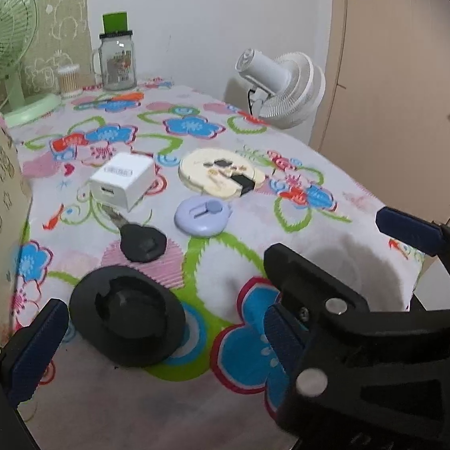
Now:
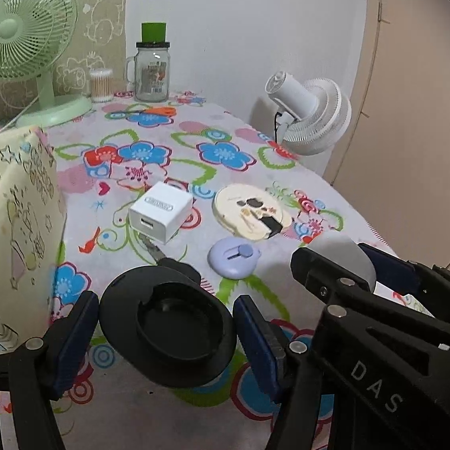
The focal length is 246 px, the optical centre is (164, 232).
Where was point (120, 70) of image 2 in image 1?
[87, 64]
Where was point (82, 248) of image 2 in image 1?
[46, 225]
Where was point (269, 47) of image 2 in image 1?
[236, 28]
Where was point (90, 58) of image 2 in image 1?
[57, 56]
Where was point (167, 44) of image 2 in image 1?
[129, 32]
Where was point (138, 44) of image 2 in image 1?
[101, 36]
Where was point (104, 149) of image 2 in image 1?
[71, 136]
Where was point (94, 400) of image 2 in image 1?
[57, 379]
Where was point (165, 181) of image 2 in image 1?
[129, 154]
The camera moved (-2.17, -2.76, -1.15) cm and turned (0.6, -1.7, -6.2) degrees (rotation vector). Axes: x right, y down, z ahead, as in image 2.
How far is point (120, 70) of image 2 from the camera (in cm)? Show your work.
In image 1: (87, 64)
Lens distortion: too large to triangulate
Estimated depth ≈ 52.6 cm
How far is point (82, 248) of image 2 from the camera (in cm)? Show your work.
In image 1: (46, 225)
Lens distortion: too large to triangulate
Estimated depth ≈ 20.4 cm
